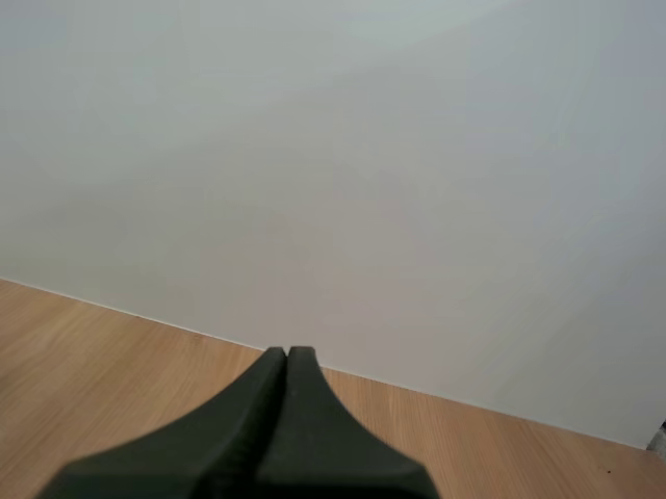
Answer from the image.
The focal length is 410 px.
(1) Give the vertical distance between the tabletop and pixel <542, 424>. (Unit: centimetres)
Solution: 0.0 cm
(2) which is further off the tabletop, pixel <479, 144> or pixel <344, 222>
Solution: pixel <479, 144>
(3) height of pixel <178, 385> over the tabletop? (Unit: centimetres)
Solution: 0.0 cm
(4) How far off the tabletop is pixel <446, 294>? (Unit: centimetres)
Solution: 12.1 cm
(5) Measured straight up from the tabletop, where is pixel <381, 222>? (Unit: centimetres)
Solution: 17.5 cm
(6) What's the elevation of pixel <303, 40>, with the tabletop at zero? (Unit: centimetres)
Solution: 30.8 cm
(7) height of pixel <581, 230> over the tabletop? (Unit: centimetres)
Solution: 22.4 cm
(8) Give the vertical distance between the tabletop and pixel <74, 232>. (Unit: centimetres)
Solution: 7.5 cm
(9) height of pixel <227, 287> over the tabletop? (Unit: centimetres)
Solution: 6.3 cm
